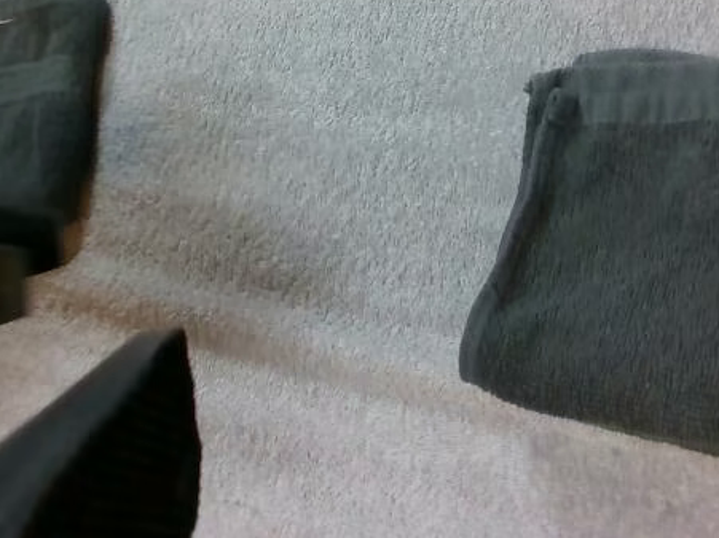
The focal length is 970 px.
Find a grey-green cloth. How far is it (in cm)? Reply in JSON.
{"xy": [702, 191], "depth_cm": 38.5}
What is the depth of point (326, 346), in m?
0.451
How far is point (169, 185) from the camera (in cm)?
52.8
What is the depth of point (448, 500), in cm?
40.2
